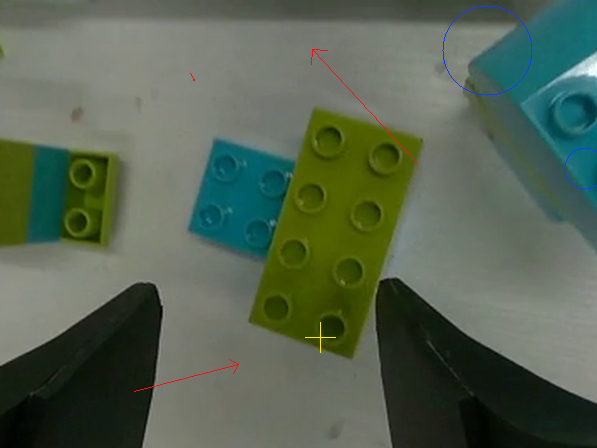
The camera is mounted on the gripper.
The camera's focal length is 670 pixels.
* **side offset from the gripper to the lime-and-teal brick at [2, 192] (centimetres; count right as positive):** -7.7
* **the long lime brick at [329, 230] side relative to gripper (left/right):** right
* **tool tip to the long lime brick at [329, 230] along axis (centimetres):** 3.1
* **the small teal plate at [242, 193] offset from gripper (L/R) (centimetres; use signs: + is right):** -0.9
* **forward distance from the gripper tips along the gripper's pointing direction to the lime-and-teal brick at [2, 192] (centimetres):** 4.4
